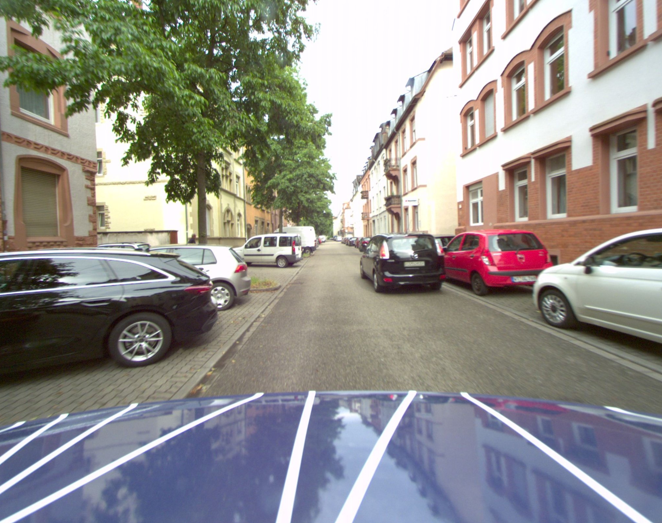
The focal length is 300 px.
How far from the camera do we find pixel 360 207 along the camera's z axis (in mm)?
61915

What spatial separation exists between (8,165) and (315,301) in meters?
8.69

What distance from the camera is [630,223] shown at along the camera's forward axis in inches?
272

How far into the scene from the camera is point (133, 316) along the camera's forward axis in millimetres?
3399

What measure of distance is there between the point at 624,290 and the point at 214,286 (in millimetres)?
6368

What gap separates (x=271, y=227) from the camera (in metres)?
42.0

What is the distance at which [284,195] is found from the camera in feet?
77.6

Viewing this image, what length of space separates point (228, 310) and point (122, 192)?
16.7m

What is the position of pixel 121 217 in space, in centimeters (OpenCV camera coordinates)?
(-1331, -279, 1785)

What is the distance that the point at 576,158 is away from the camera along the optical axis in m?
8.28

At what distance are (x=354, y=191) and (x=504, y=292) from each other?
71308 millimetres

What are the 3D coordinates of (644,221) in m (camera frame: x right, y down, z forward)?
(6.55, -0.85, 6.61)

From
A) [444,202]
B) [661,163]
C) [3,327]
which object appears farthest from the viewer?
[444,202]

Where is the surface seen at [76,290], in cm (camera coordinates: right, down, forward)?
(-390, 45, 434)

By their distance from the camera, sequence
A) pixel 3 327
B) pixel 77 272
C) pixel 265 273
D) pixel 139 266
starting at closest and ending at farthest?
pixel 3 327 → pixel 77 272 → pixel 139 266 → pixel 265 273

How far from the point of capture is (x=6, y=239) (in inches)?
278

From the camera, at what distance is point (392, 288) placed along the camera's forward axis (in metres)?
7.05

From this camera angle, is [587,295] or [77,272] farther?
[587,295]

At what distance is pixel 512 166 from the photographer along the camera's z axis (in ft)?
35.1

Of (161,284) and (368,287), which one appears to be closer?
(161,284)

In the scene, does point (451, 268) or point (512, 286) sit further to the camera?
point (451, 268)

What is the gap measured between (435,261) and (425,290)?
711 millimetres

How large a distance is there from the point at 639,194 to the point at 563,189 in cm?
303
